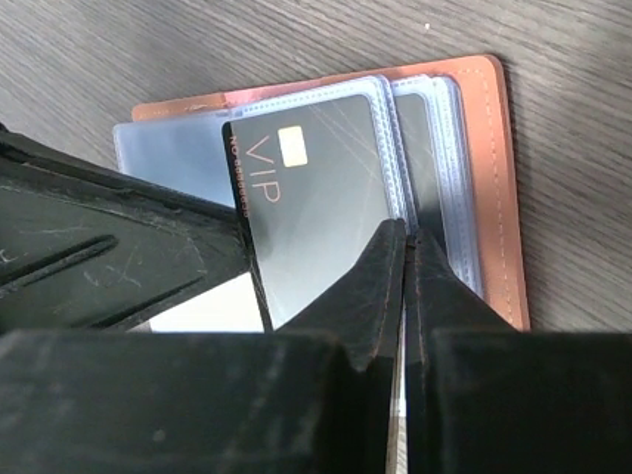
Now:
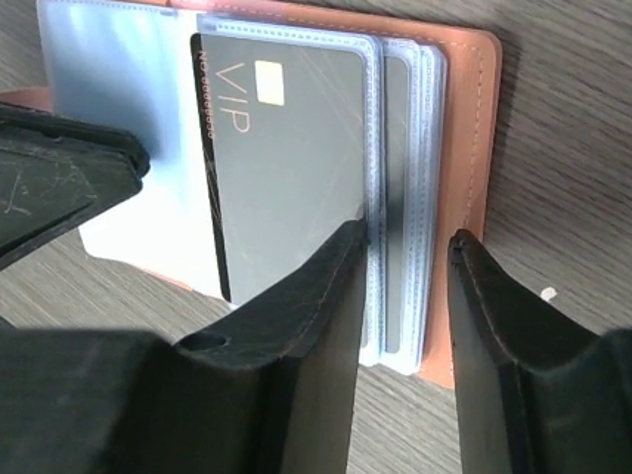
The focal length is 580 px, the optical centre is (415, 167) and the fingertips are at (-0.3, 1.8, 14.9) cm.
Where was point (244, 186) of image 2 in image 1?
[281, 253]
